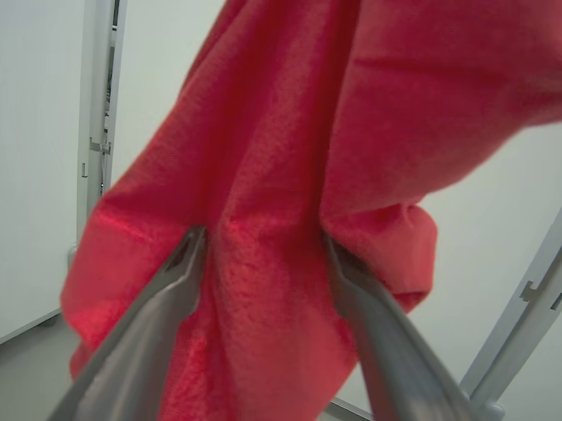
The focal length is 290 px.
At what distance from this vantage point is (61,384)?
1.922ft

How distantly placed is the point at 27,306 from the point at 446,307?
3.046 feet

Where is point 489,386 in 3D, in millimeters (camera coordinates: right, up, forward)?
(421, -355, 584)

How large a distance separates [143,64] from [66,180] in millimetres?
340

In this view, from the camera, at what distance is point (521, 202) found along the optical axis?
1.804 feet

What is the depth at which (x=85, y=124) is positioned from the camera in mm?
663

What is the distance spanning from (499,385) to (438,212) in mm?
369

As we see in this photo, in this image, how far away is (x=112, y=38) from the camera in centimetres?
69.0

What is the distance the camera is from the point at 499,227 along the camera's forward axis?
563 millimetres

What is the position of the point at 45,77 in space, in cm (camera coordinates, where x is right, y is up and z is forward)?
(-47.0, 26.8, 55.1)

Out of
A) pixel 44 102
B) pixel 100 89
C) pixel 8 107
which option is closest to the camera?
pixel 8 107

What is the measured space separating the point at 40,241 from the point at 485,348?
3.215ft

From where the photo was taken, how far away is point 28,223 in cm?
57.8

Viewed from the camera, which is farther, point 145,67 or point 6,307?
point 145,67

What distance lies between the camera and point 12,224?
0.543 meters

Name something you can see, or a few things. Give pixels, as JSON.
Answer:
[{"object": "hanging red cloth", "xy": [266, 175]}]

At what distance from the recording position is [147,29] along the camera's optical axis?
0.684 m

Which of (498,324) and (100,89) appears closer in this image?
(498,324)
